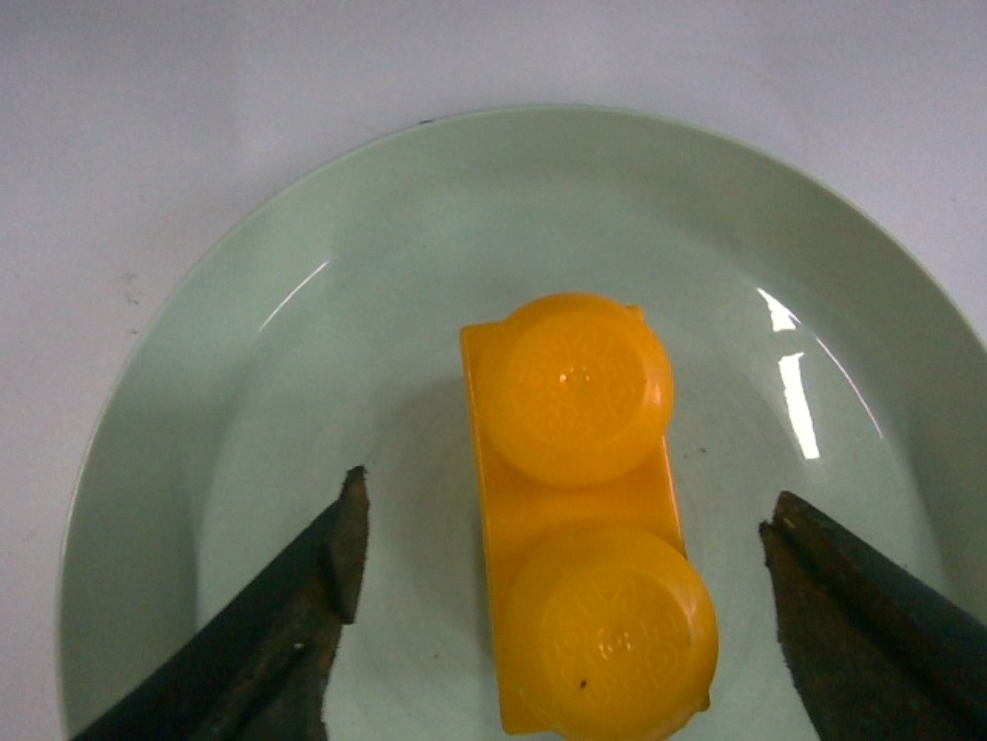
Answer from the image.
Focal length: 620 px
gripper tip distance to the pale-green plate near (233,388) (mm): 76
gripper tip distance to the orange-yellow block near (583,519) (mm): 13
